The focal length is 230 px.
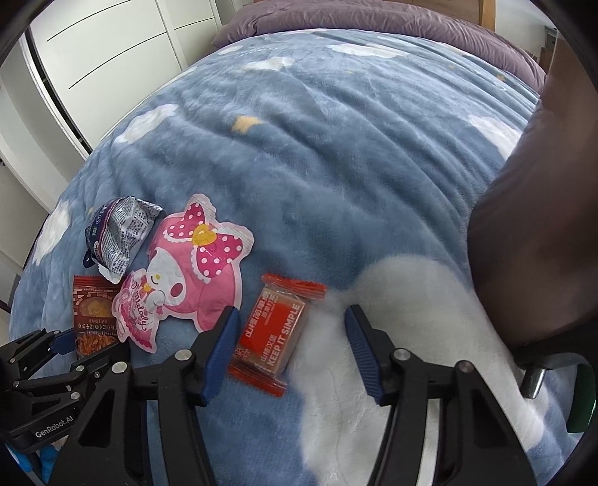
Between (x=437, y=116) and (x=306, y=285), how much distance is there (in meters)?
0.229

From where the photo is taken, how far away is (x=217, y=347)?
0.081 meters

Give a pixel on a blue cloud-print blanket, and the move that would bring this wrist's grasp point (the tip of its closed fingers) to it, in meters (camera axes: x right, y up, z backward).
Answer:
[336,168], offset (0.030, 0.094, -0.023)

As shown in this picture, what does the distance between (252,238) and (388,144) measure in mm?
126

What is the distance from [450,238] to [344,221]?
7.1 centimetres

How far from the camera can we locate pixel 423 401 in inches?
1.92

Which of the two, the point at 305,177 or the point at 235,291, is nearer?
the point at 235,291

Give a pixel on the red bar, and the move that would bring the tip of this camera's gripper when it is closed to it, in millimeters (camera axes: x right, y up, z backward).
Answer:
(273, 329), offset (-10, -1, 25)

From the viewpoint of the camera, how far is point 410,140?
0.160 metres

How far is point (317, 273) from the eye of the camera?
4.75 inches

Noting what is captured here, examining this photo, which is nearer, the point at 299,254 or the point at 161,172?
the point at 299,254

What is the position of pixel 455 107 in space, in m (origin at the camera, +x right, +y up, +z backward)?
(0.201, 0.176, -0.188)

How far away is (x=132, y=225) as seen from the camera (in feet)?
0.473

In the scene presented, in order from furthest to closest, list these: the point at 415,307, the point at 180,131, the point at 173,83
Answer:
the point at 173,83
the point at 180,131
the point at 415,307

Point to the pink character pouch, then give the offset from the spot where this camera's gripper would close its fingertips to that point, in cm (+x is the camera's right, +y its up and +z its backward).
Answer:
[187, 268], offset (-6.5, 2.5, -0.1)

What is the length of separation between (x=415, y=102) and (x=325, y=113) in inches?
4.58

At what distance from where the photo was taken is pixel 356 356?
3.64 inches

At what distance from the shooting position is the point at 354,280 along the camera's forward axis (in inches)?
4.51

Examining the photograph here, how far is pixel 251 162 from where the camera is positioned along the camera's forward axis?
0.168 metres

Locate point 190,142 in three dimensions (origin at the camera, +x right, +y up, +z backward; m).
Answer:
(-0.105, 0.111, -0.203)
